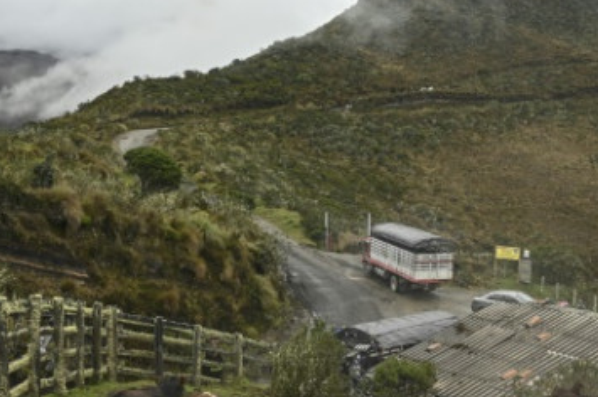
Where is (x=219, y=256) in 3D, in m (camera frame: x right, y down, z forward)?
(-2.32, 1.74, 27.01)

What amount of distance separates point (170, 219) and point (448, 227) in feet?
120

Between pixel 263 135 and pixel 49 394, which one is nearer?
pixel 49 394

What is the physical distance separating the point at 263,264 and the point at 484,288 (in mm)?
16857

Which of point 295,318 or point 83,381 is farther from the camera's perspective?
point 295,318

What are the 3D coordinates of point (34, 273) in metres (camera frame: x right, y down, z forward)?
(-5.85, 1.69, 20.70)

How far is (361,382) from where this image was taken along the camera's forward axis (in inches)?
847

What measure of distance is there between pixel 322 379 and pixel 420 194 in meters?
50.9

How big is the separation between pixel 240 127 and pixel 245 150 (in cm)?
758

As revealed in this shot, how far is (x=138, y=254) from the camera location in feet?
76.9

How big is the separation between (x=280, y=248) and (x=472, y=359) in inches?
829

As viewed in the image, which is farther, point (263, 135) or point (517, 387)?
point (263, 135)

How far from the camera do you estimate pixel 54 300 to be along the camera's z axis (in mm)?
14403

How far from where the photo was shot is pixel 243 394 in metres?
18.8

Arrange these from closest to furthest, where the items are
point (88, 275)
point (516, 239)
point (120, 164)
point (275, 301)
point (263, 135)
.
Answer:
1. point (88, 275)
2. point (275, 301)
3. point (120, 164)
4. point (516, 239)
5. point (263, 135)

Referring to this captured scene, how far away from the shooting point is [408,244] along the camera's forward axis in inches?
1612

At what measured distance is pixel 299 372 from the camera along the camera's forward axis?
16556mm

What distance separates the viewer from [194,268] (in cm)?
2515

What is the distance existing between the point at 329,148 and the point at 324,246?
77.6ft

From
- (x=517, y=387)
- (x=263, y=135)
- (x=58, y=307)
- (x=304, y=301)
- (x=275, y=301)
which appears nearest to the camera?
(x=58, y=307)

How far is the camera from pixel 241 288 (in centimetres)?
2763

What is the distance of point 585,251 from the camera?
57.6 meters

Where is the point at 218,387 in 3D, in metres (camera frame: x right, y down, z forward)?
(-1.71, 4.06, 19.29)
